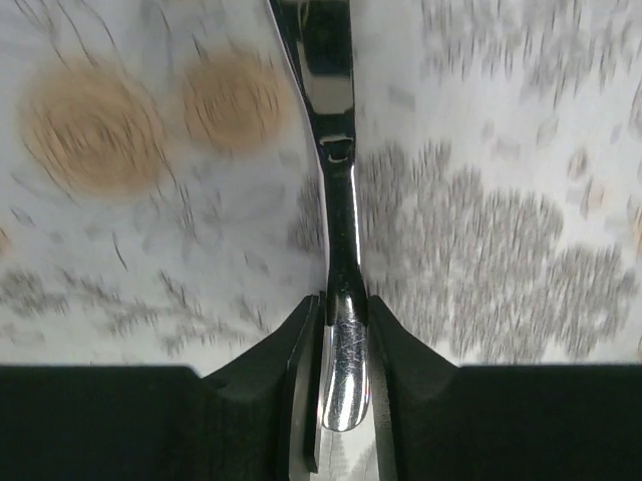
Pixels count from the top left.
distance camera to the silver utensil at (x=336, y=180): 0.129 meters.
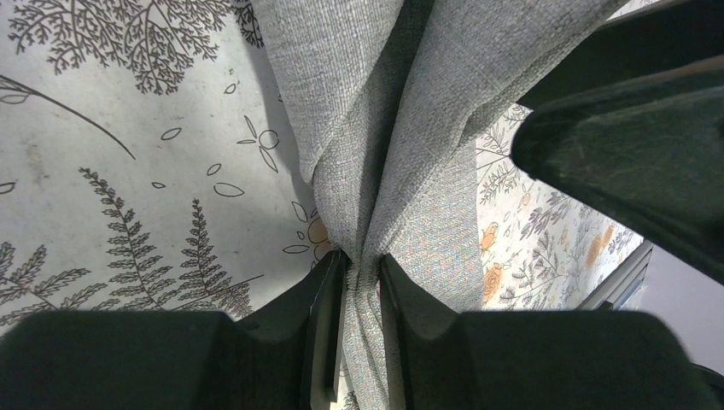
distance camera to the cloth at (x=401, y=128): 0.115 meters.
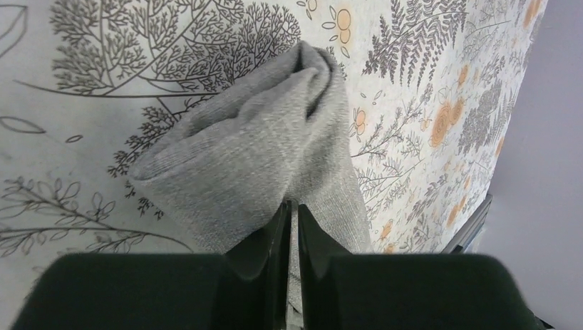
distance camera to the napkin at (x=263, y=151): 0.108 meters.
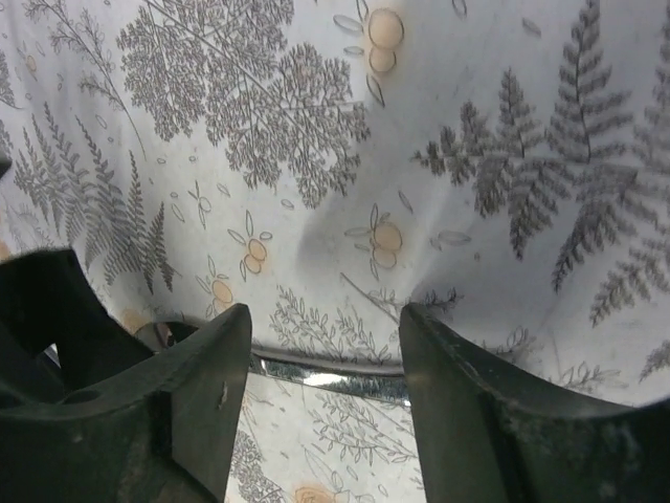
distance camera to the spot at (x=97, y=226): 0.251 meters.
